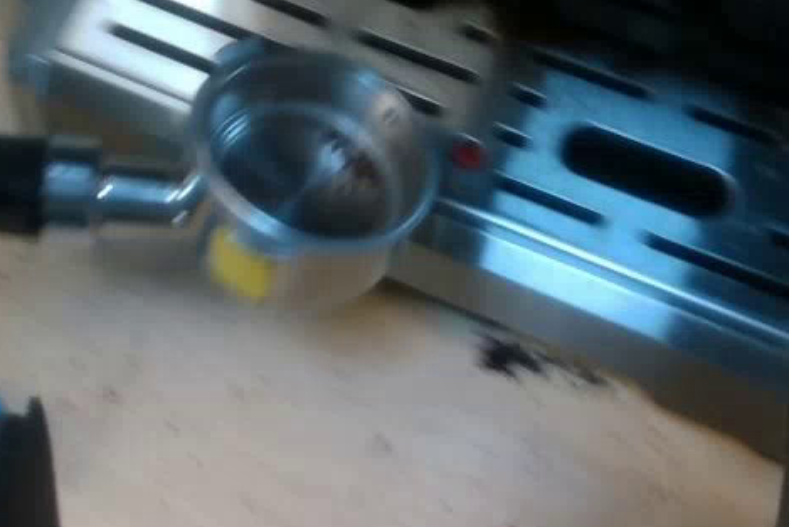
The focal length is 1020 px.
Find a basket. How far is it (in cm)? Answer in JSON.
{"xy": [318, 167], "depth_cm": 31.0}
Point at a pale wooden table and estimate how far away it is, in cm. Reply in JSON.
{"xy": [350, 495], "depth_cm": 35.0}
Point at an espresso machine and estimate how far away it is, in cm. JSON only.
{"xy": [655, 177], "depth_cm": 33.0}
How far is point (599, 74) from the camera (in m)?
0.342
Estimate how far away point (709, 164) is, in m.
0.330
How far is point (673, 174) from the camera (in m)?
0.330
